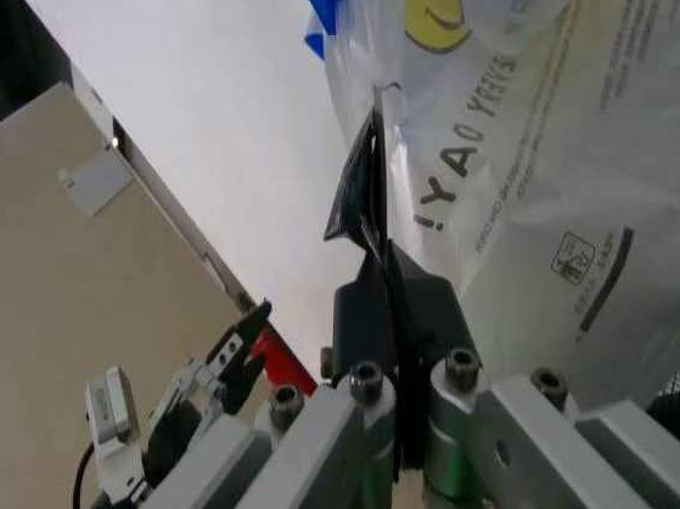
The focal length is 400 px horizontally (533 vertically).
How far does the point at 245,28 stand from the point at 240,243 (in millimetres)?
381

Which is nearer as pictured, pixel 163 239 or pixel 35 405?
pixel 35 405

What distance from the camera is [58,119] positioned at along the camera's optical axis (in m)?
2.107

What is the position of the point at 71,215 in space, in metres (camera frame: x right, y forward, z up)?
(-1.367, 1.999, 0.148)

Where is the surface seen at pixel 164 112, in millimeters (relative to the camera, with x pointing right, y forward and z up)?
(-353, 797, 215)

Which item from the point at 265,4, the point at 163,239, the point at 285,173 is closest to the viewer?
the point at 265,4

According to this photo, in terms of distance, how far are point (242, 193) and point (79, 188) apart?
1741 millimetres

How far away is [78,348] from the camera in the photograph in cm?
185.3

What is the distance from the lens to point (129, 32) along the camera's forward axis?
0.739 meters

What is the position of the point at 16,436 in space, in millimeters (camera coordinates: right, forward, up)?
(-1393, 1675, -589)

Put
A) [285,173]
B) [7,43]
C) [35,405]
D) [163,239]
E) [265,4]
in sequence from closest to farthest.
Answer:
[265,4], [285,173], [35,405], [163,239], [7,43]

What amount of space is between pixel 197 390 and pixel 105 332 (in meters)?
1.952

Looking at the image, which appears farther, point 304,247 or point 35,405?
point 35,405

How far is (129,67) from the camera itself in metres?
0.799

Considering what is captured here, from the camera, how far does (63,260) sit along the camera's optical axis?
192.8 cm

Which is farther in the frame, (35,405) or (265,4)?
(35,405)

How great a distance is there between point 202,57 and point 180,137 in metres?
0.200

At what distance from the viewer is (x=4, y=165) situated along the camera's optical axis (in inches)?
76.82

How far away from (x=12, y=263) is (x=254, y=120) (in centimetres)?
185.7

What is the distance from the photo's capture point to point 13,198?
1.923m

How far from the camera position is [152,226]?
7.053ft

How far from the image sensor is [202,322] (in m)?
2.123

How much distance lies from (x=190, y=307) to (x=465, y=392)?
7.221 feet
